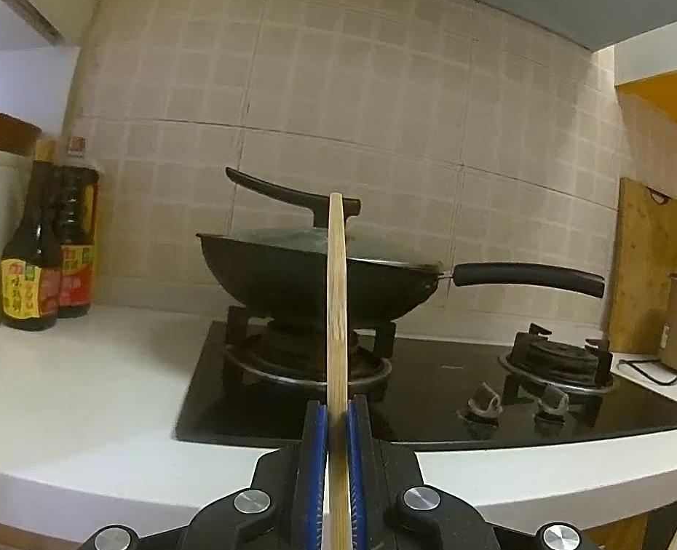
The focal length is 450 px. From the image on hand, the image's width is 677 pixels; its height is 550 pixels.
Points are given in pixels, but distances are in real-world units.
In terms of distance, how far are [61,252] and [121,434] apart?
0.388 m

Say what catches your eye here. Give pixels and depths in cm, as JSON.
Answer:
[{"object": "upright wooden chopstick", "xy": [338, 295], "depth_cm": 15.4}]

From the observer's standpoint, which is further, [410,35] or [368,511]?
[410,35]

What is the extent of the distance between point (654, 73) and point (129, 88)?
3.905 feet

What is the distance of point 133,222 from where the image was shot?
790 millimetres

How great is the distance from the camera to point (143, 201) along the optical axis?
79.0cm

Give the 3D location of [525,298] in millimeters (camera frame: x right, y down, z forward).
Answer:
(433, 50, 970)

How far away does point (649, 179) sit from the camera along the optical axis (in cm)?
101.4

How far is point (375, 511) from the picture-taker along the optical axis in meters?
0.077

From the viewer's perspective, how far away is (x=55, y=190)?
1.950ft

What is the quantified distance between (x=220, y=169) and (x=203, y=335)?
0.327 metres

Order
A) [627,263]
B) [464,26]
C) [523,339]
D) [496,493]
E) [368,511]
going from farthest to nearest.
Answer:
[627,263] → [464,26] → [523,339] → [496,493] → [368,511]

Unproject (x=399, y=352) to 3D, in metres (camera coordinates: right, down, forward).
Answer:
(0.098, 0.125, 0.710)

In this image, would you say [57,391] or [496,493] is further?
[57,391]

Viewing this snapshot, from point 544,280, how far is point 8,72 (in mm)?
1026

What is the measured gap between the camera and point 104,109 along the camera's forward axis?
751 mm

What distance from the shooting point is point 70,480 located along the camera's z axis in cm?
24.3

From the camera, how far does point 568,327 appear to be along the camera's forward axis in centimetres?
100.3
